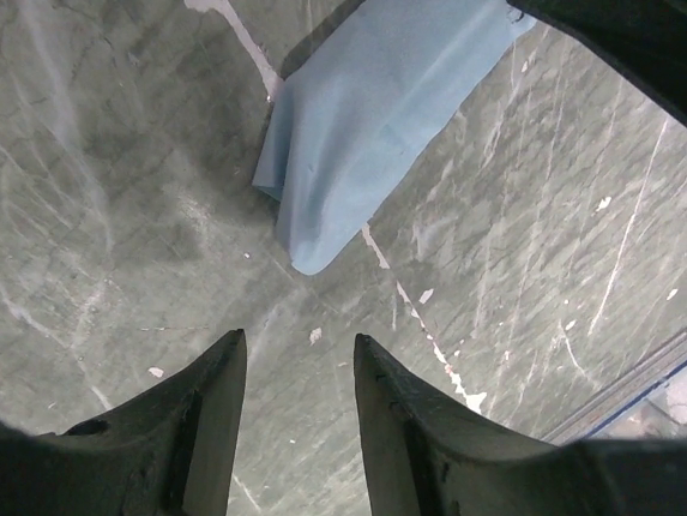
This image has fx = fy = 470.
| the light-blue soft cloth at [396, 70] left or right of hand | right |
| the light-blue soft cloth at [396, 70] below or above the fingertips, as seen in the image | above |
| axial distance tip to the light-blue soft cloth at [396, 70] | 7 cm |
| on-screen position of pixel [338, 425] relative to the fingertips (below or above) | below |
